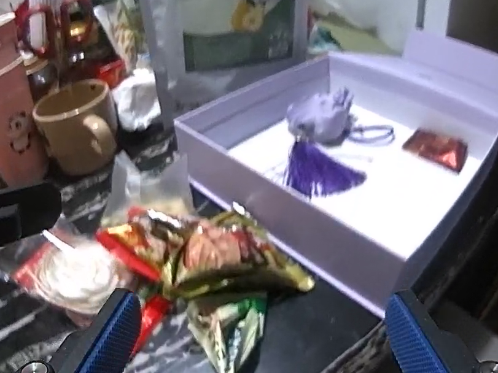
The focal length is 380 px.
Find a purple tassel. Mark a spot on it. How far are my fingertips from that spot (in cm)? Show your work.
Where the fingertips would meet: at (266, 293), depth ≈ 12.9 cm
Purple tassel: at (314, 173), depth ≈ 33.3 cm
Forward = object depth - fingertip depth = 33.3 - 12.9 = 20.4 cm
Right of the fingertips ≈ 4.3 cm
Down from the fingertips ≈ -5.1 cm
Total distance = sqrt(forward^2 + right^2 + down^2) = sqrt(20.4^2 + 4.3^2 + (-5.1)^2) = 21.5 cm
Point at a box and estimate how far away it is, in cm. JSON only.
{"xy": [358, 245], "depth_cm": 21.5}
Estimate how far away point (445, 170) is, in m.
0.336
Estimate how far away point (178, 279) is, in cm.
19.6
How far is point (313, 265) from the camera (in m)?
0.260
